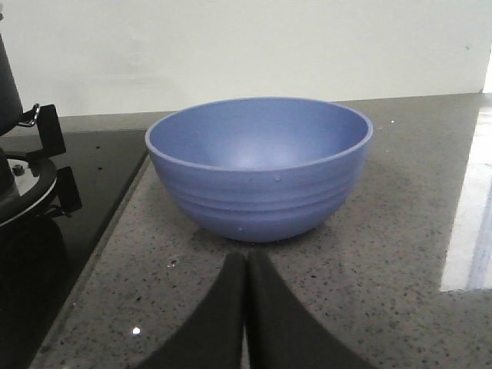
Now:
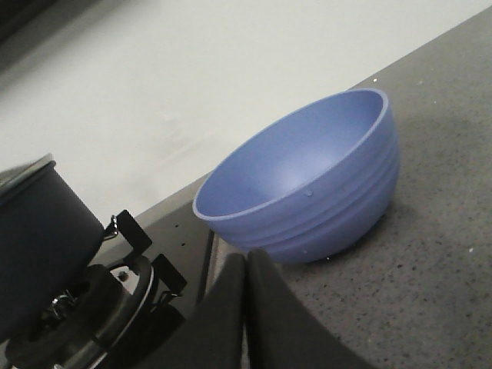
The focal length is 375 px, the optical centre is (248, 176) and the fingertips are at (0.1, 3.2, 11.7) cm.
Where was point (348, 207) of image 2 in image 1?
[300, 206]
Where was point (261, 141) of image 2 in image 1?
[232, 108]
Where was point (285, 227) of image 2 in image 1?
[238, 199]
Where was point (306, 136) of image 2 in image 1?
[276, 126]
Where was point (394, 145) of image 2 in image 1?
[358, 173]
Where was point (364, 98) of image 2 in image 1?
[348, 119]
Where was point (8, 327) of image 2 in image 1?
out of view
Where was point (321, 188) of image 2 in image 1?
[291, 179]
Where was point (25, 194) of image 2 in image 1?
out of view
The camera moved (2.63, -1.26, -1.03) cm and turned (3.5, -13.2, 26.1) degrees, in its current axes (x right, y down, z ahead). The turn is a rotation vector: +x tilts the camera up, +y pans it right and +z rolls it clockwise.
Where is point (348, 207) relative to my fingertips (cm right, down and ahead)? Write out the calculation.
Same point in image 1: (300, 206)
Lens distortion: small
Corrected for the turn = (300, 206) rotated by (-3.5, 13.2, -26.1) degrees = (404, 183)
Disparity in x = 404 - 348 = 56 px
Pixels from centre = 404 - 248 = 156 px
Depth = (focal length × move right - pixels from centre × move ahead) / disparity = (375 × 2.63 - 156 × (-1.03)) / 56 = (986.25 - (-160.68)) / 56 = 1146.93 / 56 = 20.5 cm
Right of the camera = (x - centre x) × depth / focal length = (348 - 248) × 20.5 / 375 = 5.5 cm
Down from the camera = (y - centre y) × depth / focal length = (207 - 176) × 20.5 / 375 = 1.7 cm
Offset = (right, down, depth) - fingertips = (5.5, 1.7, 20.5) - (0.1, 3.2, 11.7) = (5.4, -1.5, 8.8) cm
Would the fingertips close on that exact spot? no
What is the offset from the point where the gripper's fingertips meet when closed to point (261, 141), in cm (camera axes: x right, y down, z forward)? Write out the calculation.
Same point in image 1: (232, 108)
Lens distortion: small
Corrected for the turn = (232, 108) rotated by (-3.5, 13.2, -26.1) degrees = (293, 125)
Disparity in x = 293 - 261 = 32 px
Pixels from centre = 293 - 248 = 45 px
Depth = (focal length × move right - pixels from centre × move ahead) / disparity = (375 × 2.63 - 45 × (-1.03)) / 32 = (986.25 - (-46.35)) / 32 = 1032.6 / 32 = 32.3 cm
Right of the camera = (x - centre x) × depth / focal length = (261 - 248) × 32.3 / 375 = 1.1 cm
Down from the camera = (y - centre y) × depth / focal length = (141 - 176) × 32.3 / 375 = -3.0 cm
Offset = (right, down, depth) - fingertips = (1.1, -3.0, 32.3) - (0.1, 3.2, 11.7) = (1.0, -6.2, 20.6) cm
Would the fingertips close on that exact spot? no
